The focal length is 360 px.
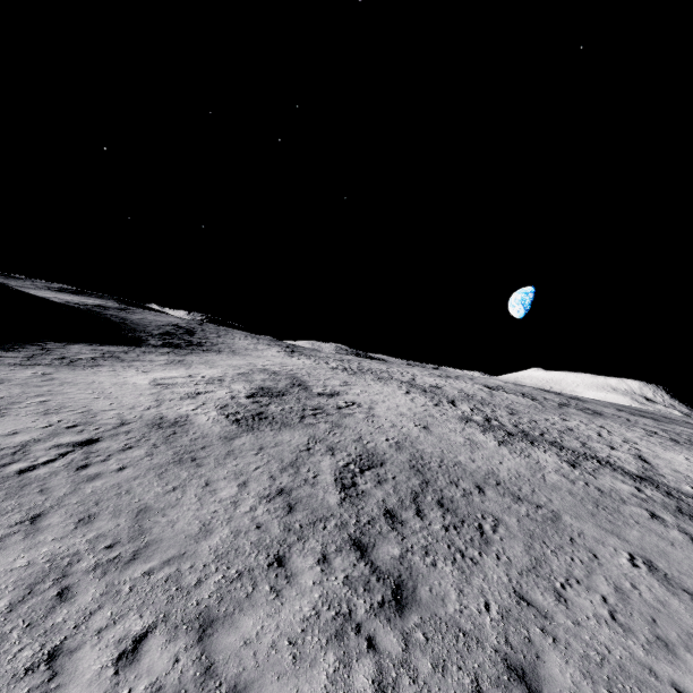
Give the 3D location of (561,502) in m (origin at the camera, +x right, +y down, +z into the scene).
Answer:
(8.50, 6.20, 14.15)

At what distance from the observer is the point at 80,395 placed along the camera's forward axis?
1838 centimetres

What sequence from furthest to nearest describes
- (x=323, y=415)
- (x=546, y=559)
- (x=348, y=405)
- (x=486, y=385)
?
(x=486, y=385) > (x=348, y=405) > (x=323, y=415) > (x=546, y=559)

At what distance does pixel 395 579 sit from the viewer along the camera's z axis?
8.49m

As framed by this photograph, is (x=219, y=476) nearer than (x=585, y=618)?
No

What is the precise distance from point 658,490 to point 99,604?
22160 millimetres

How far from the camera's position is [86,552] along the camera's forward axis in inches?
309

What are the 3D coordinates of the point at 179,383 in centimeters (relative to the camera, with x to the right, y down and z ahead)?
(-1154, 264, 2523)

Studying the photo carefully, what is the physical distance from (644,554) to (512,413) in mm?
22138

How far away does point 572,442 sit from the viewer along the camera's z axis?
24.6m

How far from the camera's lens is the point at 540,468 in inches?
705

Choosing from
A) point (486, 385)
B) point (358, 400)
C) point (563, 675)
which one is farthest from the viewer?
point (486, 385)

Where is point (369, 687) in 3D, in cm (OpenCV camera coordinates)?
(39, 563, 590)

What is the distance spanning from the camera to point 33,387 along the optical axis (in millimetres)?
18636

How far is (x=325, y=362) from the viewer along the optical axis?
188ft

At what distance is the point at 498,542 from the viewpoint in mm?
10624

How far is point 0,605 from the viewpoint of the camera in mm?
6339

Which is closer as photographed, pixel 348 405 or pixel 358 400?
pixel 348 405

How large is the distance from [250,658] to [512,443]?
19615 millimetres

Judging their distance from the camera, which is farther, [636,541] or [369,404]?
[369,404]

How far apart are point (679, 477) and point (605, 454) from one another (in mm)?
3530

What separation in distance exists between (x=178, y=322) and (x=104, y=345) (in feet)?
136

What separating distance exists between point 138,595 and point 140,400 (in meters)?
14.0
